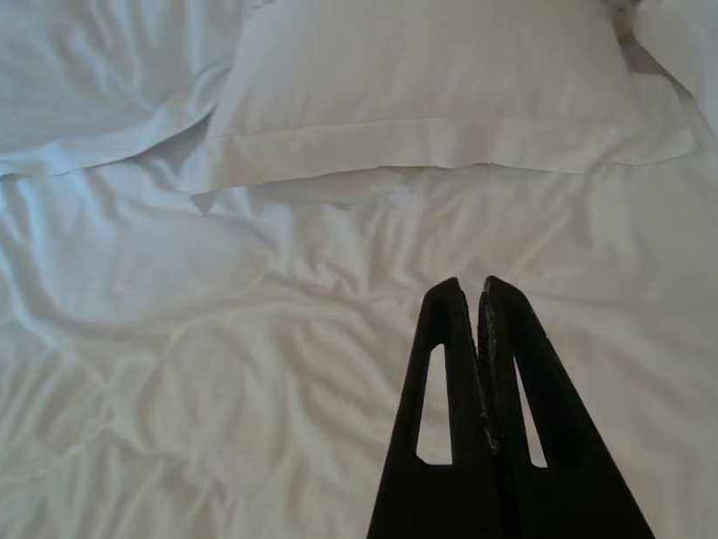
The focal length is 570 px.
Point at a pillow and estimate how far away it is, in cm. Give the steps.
Location: (377, 82)
Opposite edges: (221, 97), (648, 75)
Apparent size = √((648 − 221)² + (97 − 75)²) = 428 px
Actual size ≈ 42.0 cm
Depth = focal length × actual size / apparent size = 570 × 42.0 / 428 = 55.9 cm
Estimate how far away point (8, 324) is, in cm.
57.6
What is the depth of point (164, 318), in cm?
54.0
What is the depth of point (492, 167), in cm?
57.6
